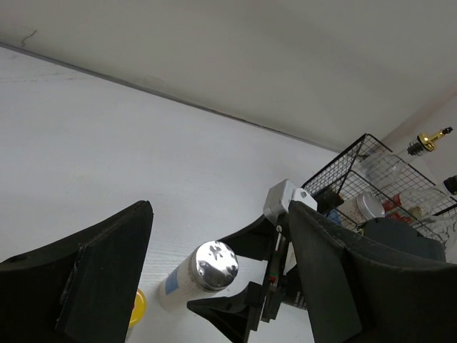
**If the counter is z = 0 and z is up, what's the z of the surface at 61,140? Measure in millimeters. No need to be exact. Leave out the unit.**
0

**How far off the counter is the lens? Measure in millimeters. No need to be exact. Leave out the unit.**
437

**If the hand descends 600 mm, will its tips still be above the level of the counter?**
No

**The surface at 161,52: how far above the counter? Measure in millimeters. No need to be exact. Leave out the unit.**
94

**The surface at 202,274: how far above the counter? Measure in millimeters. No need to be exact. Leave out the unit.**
145

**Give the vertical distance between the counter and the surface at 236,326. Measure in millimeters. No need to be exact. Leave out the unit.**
152

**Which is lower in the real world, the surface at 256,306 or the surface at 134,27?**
surface at 134,27

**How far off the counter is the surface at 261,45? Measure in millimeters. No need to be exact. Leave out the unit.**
198

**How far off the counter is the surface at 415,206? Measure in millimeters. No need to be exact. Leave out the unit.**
201

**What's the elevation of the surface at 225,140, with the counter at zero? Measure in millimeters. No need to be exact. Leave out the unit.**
0

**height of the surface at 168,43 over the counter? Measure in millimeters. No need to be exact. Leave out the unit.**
119

